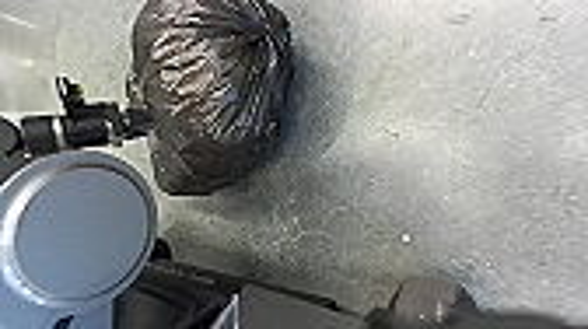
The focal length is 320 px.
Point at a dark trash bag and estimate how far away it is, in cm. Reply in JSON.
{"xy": [215, 96], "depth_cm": 38.2}
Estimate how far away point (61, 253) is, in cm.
29.0
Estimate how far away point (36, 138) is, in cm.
47.6
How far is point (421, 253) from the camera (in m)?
0.394
